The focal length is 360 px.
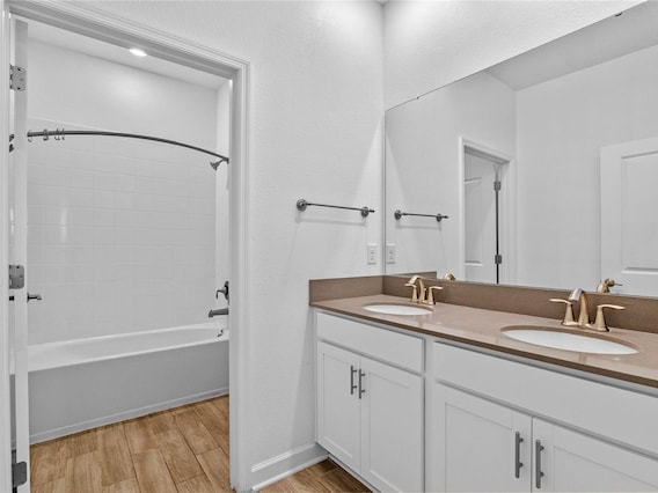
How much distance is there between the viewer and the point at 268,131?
1770mm

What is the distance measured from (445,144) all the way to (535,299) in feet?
3.06

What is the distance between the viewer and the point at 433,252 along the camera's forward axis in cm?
202

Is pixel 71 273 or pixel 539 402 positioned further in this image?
pixel 71 273

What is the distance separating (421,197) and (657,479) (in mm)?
1559

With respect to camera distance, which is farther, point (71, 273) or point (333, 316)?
point (71, 273)

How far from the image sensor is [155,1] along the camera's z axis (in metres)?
1.47

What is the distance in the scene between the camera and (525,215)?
1.60 metres

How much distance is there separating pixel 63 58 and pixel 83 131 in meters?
0.59

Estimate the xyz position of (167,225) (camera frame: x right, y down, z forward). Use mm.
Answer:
(-1423, -190, 3226)

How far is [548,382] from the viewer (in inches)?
37.4

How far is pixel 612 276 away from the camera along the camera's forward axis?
4.34 feet

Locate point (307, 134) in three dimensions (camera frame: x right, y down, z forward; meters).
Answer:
(-0.11, -0.59, 1.91)

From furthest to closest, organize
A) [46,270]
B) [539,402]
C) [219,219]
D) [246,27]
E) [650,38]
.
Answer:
[219,219]
[46,270]
[246,27]
[650,38]
[539,402]

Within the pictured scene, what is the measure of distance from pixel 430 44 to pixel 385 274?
53.0 inches

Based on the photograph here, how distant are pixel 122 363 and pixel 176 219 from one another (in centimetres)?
136

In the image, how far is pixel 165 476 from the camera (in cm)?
179

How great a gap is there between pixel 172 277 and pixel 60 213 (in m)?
0.94

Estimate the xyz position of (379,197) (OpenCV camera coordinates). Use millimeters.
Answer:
(319, -309, 2231)

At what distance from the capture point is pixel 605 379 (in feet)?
2.80

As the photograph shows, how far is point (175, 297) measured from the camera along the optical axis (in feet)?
10.7

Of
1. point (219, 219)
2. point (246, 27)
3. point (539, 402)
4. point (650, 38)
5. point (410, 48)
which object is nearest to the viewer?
point (539, 402)
